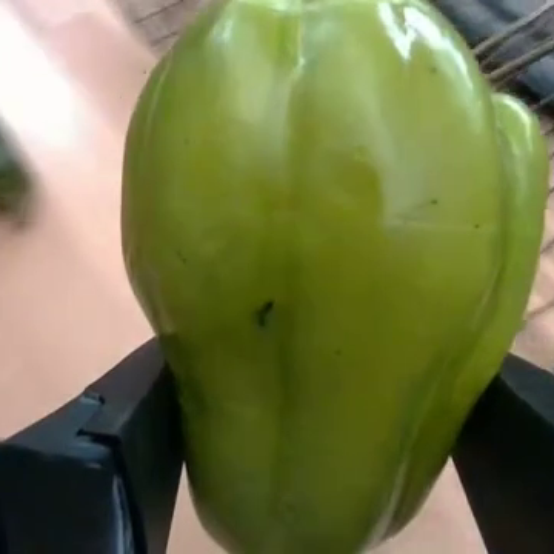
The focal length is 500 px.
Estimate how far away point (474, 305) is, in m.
0.077
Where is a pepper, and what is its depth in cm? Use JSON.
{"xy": [333, 263], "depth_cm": 7.3}
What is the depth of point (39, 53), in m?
0.386
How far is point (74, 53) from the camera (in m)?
0.386
